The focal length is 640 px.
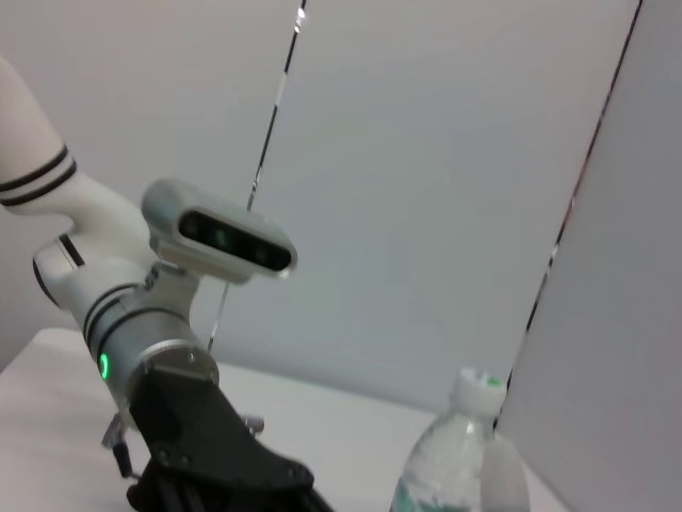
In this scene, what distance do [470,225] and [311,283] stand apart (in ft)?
0.718

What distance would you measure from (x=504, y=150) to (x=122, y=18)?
48.0 centimetres

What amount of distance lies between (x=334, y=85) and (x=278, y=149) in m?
0.102

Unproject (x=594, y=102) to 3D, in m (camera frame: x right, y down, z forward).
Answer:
(0.312, -0.196, 0.827)

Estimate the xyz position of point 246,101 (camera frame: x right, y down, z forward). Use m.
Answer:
(-0.121, -0.185, 0.771)

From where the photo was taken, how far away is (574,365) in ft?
2.510

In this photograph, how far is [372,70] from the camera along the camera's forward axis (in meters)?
0.782

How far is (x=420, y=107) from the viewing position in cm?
79.8

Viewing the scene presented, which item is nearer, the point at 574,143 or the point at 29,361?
the point at 29,361

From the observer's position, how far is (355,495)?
1.932 feet

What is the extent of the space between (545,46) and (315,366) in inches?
19.58

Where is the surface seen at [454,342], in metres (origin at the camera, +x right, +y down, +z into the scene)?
(0.143, 0.116, 0.868)

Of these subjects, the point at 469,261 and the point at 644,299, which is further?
the point at 469,261

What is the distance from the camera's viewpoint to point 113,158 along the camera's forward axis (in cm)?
76.4

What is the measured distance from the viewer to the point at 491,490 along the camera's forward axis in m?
0.399

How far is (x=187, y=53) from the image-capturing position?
0.750 metres

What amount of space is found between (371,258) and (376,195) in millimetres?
82

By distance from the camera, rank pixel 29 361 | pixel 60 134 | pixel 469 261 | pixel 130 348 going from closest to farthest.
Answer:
pixel 130 348 → pixel 29 361 → pixel 60 134 → pixel 469 261

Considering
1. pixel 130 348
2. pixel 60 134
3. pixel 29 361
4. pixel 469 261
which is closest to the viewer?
pixel 130 348

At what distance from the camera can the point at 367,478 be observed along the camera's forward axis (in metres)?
0.627

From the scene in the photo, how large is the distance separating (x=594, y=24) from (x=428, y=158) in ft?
0.857

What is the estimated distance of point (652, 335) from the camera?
660 mm

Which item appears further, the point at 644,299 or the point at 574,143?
the point at 574,143
